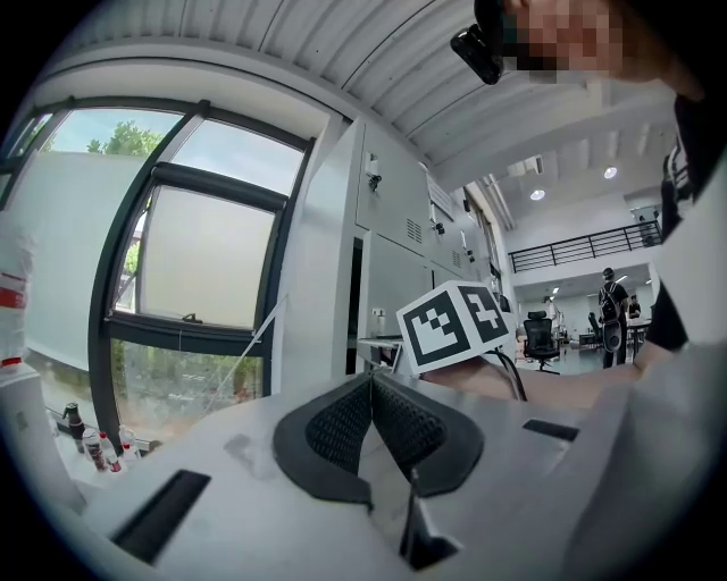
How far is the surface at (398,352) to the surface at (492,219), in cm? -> 670.4 cm
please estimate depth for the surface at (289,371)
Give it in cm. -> 48.9 cm
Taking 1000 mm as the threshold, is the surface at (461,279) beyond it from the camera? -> nope
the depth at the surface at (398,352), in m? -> 0.161 m
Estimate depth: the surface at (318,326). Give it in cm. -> 33.9 cm
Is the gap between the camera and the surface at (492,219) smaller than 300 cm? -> nope
